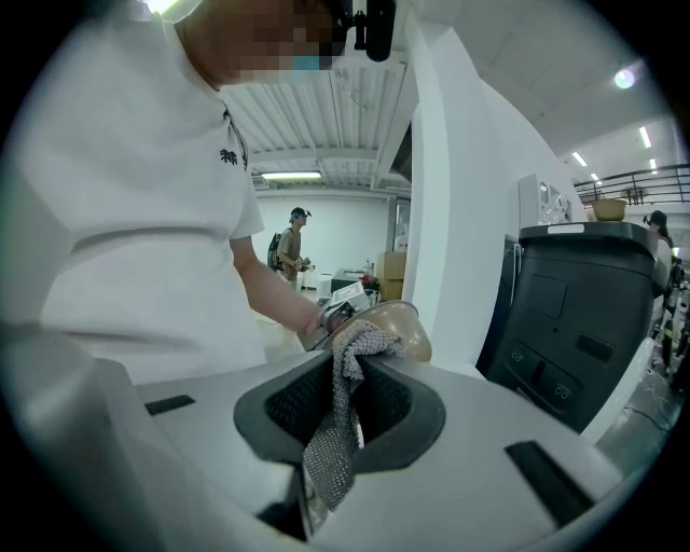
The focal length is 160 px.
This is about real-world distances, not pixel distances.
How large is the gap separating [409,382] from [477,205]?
0.597 meters

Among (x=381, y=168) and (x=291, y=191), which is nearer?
(x=381, y=168)

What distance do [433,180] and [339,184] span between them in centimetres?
343.0

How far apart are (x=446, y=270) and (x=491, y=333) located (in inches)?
20.19

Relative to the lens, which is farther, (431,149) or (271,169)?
(271,169)

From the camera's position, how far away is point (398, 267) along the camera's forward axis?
5.771 feet

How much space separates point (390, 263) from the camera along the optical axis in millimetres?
1755

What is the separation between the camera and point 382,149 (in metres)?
2.215

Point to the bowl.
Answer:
(409, 325)

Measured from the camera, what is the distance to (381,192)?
3.469 meters

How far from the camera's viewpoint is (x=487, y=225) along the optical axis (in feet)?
1.422

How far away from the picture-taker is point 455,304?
19.24 inches

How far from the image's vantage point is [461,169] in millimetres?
402

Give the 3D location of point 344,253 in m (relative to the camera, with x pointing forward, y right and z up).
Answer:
(3.730, -0.009, 0.411)

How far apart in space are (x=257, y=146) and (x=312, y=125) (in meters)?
1.184

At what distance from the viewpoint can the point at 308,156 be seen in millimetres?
2568

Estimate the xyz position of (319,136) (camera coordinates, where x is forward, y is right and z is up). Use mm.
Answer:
(2219, -411, 2213)

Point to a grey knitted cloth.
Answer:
[340, 426]

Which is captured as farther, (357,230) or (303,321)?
(357,230)
